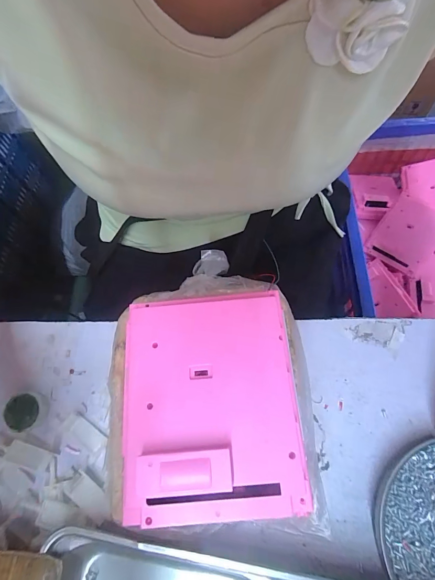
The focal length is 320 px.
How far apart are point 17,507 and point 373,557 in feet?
0.916

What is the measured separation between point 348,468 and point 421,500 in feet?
0.170

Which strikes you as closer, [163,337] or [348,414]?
[163,337]

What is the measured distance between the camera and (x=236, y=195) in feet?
0.830

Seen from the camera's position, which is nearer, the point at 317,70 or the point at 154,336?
the point at 317,70

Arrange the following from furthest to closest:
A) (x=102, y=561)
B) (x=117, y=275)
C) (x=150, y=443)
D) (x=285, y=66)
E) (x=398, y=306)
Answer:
(x=398, y=306)
(x=117, y=275)
(x=102, y=561)
(x=150, y=443)
(x=285, y=66)

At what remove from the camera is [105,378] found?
29.8 cm

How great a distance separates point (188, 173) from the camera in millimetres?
237

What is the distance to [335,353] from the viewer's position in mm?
296

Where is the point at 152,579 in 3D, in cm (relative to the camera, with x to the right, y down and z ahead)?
(-4.9, 21.8, 24.0)

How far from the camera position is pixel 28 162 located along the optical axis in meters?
1.107

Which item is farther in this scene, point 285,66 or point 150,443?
point 150,443

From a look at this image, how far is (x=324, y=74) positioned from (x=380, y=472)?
0.295 metres

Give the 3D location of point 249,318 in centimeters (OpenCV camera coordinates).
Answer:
(2.5, 2.2, 25.0)

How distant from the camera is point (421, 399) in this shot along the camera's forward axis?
0.277 m

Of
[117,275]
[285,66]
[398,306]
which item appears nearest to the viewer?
[285,66]

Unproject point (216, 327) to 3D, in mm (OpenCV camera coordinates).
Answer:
(-1, 30, 250)

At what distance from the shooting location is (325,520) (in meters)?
0.218

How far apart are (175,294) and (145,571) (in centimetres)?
21.5

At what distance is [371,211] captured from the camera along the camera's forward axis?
78.9 centimetres

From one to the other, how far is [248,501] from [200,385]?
0.260ft

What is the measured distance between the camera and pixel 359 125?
0.225 meters

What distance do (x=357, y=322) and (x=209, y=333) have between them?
153mm
